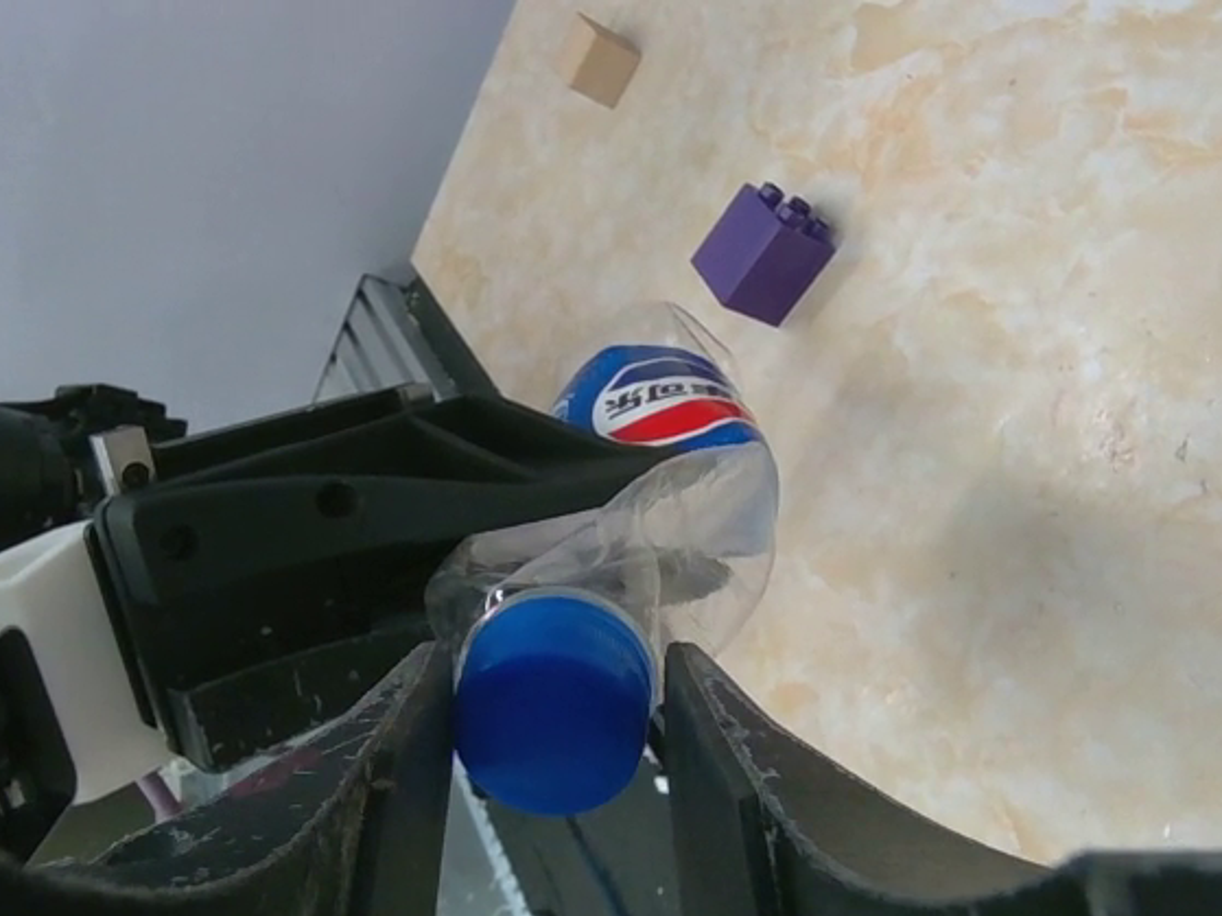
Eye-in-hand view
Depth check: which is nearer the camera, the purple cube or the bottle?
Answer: bottle
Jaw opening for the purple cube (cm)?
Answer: 4.2
